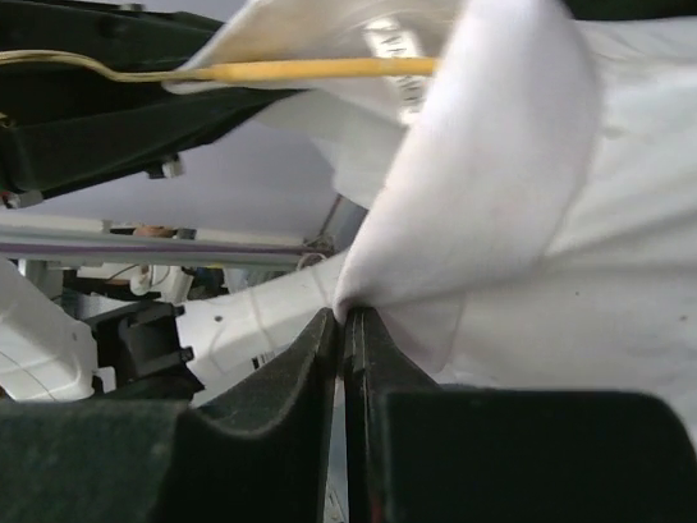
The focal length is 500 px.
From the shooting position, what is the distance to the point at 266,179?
29.60 inches

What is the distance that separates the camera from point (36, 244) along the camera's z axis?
66.1 centimetres

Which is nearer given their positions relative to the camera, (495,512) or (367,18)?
(495,512)

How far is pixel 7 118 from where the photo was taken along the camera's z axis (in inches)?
6.86

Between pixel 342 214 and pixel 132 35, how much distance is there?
63.7cm

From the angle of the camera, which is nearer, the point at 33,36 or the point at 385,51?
the point at 33,36

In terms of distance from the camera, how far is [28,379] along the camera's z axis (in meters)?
0.375

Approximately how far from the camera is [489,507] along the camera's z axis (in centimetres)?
3.5

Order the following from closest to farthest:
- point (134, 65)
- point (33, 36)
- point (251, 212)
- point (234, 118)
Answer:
point (33, 36)
point (134, 65)
point (234, 118)
point (251, 212)

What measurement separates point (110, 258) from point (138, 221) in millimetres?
64

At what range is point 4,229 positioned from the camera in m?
0.652

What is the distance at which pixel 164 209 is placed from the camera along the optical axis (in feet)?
2.381

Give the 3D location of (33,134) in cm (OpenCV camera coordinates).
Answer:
(-10.5, -4.2, 17.2)

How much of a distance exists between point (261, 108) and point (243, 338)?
265 millimetres

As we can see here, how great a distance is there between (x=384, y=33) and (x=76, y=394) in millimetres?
363

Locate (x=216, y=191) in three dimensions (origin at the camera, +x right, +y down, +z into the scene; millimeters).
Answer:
(-190, -102, 736)

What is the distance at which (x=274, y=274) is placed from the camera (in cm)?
99.3
